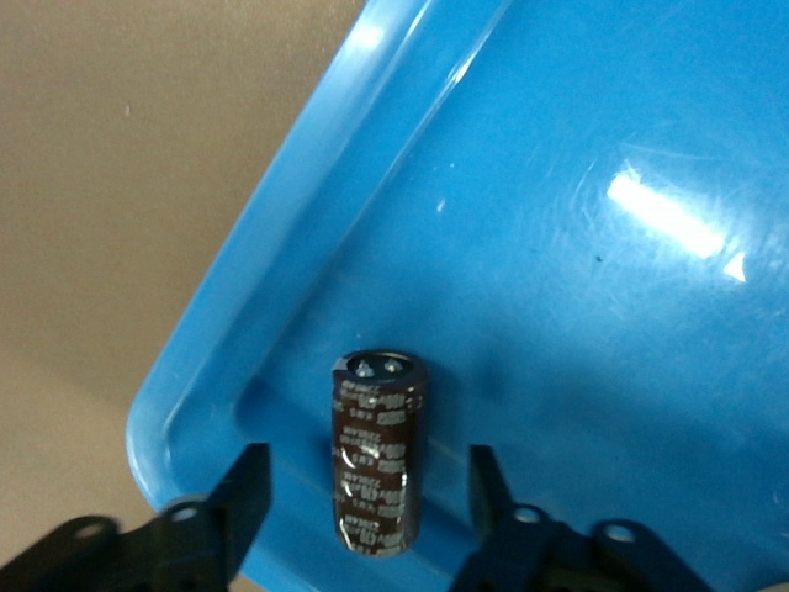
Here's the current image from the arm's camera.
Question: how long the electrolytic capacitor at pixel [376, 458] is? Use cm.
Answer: 6.7 cm

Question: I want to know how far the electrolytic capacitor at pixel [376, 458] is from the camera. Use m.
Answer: 0.144 m

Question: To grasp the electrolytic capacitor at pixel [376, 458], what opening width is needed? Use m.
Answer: 0.027 m

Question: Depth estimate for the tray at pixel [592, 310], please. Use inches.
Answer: 5.9 in

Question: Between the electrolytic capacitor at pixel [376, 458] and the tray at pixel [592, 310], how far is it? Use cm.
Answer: 8.1 cm

